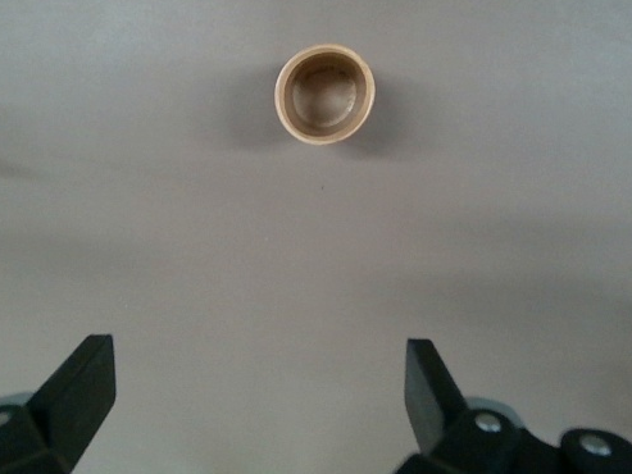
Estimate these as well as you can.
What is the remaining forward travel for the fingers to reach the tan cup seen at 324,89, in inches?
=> Something like 14.6 in.
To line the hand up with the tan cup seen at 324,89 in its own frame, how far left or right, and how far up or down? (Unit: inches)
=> It's 1.7 in to the right and 4.0 in up.
